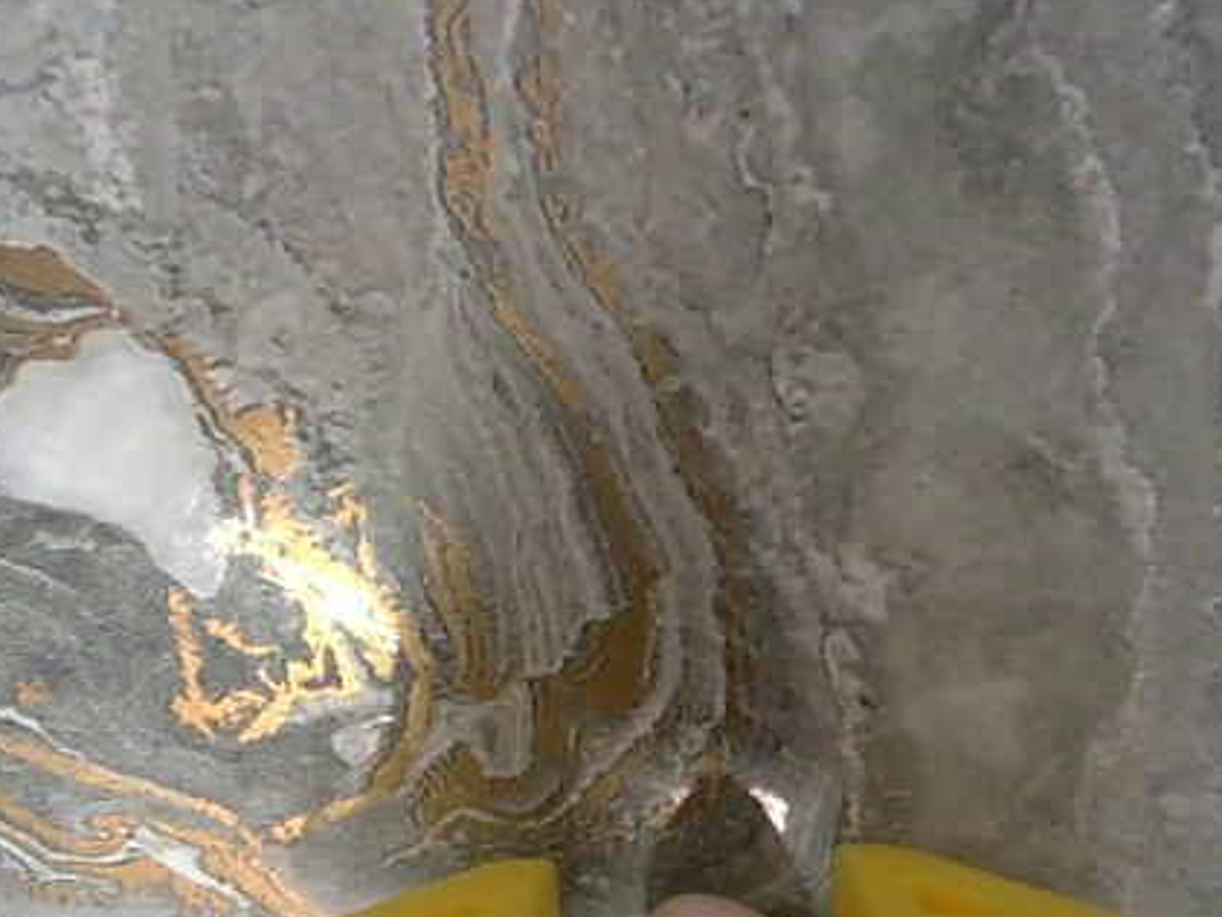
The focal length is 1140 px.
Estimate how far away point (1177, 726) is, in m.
0.086
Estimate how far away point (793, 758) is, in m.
0.090
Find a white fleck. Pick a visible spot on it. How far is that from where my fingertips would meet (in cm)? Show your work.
Where the fingertips would meet: pixel (696, 902), depth ≈ 9.4 cm
White fleck: pixel (94, 436), depth ≈ 8.6 cm
Forward = object depth - fingertip depth = 8.6 - 9.4 = -0.8 cm
Right of the fingertips ≈ -4.6 cm
Down from the fingertips ≈ -3.8 cm
Straight-line distance = √(forward² + right² + down²) = √((-0.8)² + (-4.6)² + (-3.8)²) = 6.0 cm
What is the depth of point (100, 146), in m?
0.079
